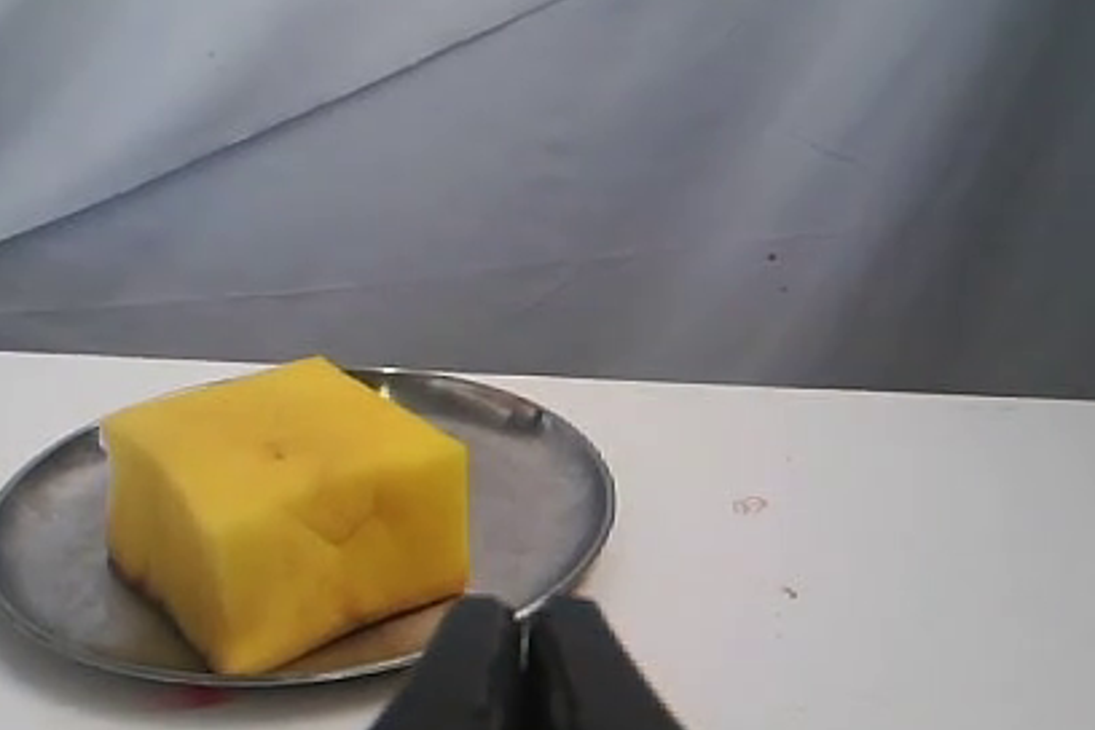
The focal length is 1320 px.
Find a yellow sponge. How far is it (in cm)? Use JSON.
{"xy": [283, 505], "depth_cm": 46.4}
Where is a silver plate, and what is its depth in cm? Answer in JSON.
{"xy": [540, 479], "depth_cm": 58.9}
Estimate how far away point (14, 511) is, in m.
0.56
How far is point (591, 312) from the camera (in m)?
1.25
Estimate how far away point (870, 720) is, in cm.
45.3
